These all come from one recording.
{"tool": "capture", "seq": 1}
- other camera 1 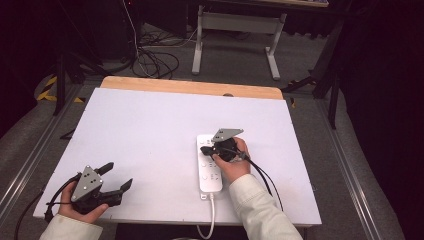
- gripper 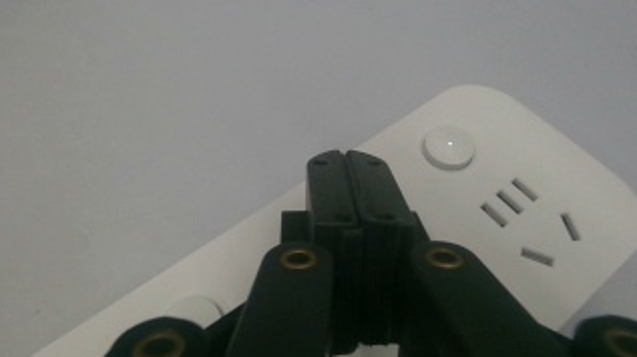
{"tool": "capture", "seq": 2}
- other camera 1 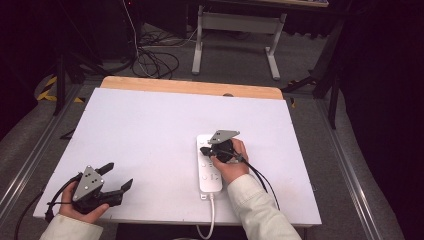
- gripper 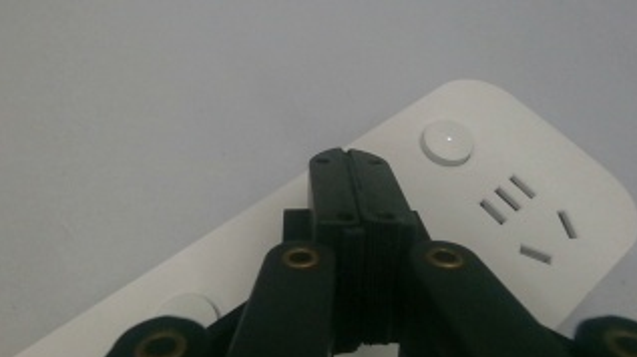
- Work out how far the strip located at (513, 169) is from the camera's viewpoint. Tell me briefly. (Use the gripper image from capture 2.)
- Roughly 4.7 in from the viewpoint.
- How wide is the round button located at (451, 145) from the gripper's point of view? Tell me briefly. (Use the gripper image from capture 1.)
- Somewhere near 0.6 in.
